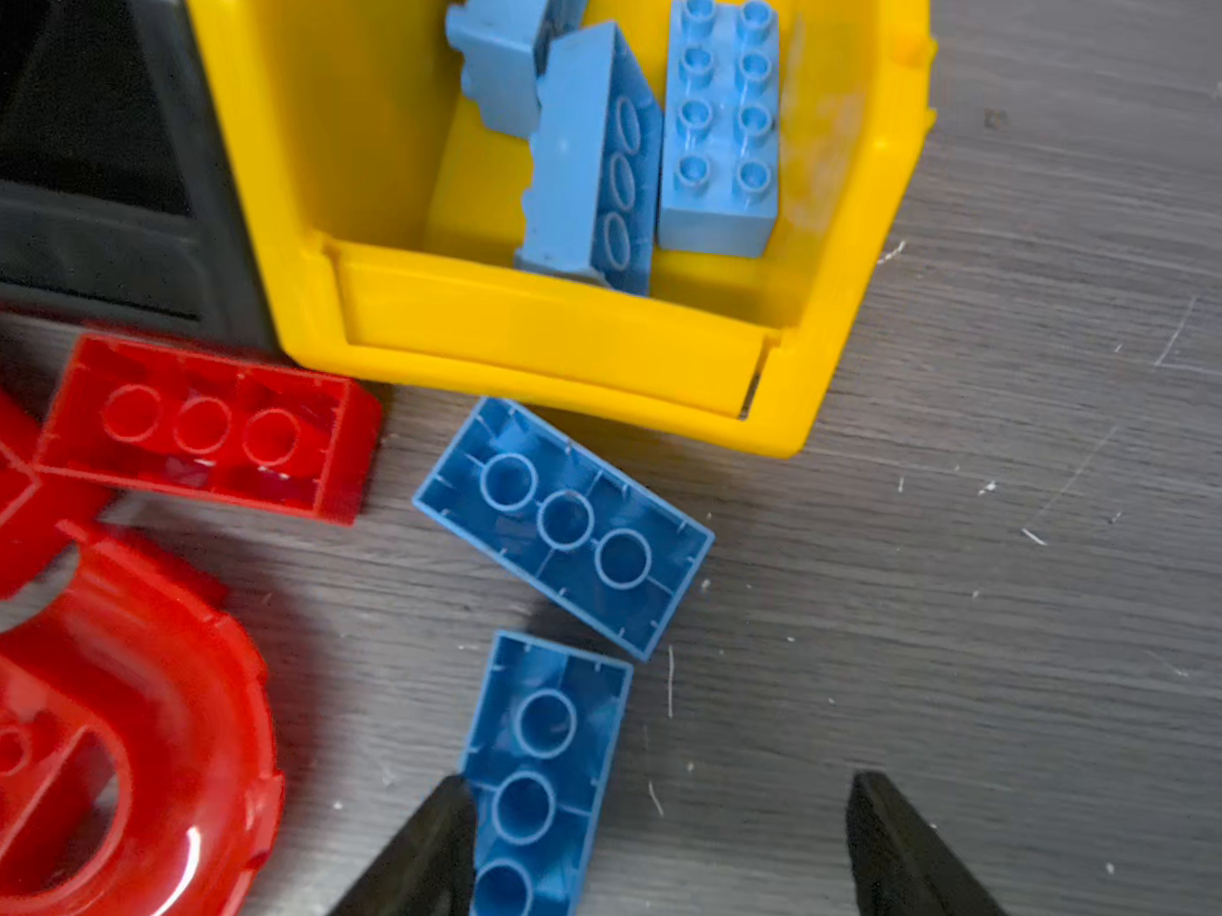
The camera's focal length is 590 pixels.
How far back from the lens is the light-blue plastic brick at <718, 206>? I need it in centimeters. 15.6 cm
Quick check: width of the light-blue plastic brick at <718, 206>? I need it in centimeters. 3.1 cm
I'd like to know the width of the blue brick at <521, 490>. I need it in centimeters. 3.1 cm
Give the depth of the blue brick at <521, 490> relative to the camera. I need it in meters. 0.141 m
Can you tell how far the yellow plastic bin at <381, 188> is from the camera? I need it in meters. 0.140 m
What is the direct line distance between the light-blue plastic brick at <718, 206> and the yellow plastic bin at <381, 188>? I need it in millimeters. 83 mm
